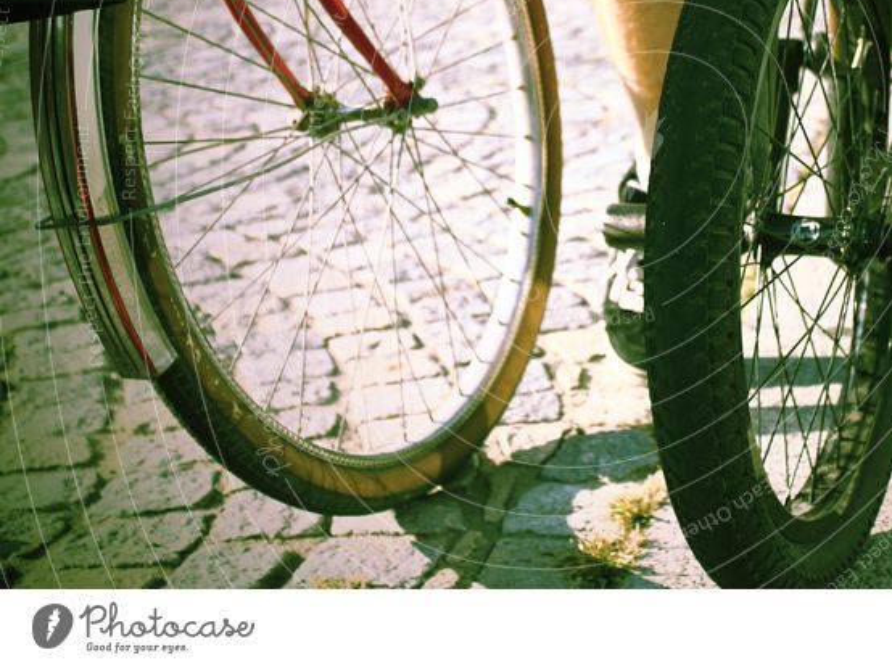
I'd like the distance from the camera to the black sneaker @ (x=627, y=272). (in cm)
163

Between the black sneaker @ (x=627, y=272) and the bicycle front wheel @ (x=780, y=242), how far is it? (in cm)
35

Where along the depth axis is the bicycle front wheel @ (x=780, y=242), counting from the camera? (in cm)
130

